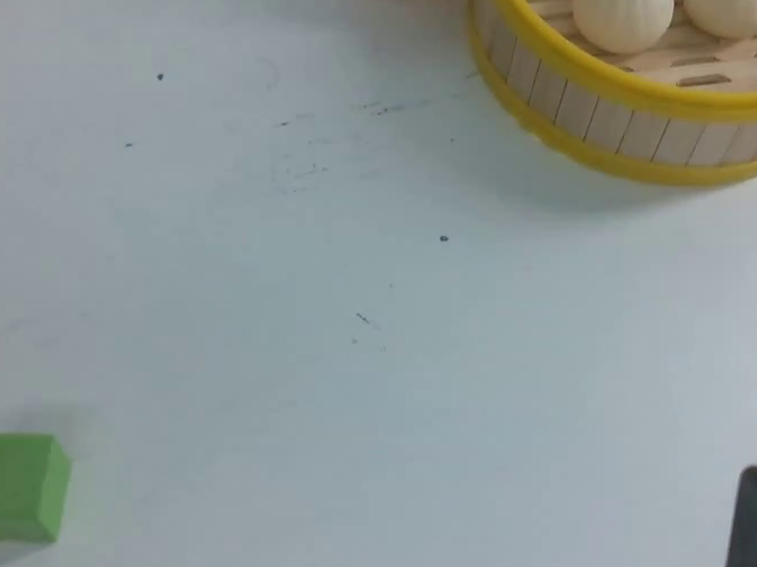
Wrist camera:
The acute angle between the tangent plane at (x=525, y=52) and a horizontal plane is 90°.
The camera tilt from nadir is 30°.
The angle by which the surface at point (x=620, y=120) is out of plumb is 0°.
